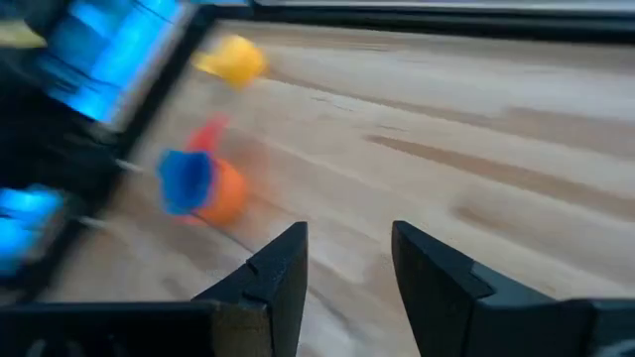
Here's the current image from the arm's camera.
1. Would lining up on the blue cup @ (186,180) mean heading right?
No.
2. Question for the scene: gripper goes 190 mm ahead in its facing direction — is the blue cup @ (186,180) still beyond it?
Yes.
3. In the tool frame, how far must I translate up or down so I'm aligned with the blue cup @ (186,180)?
Down 79 mm.
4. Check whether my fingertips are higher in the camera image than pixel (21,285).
Yes.
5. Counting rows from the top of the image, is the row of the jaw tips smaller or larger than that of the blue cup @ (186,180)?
Larger.
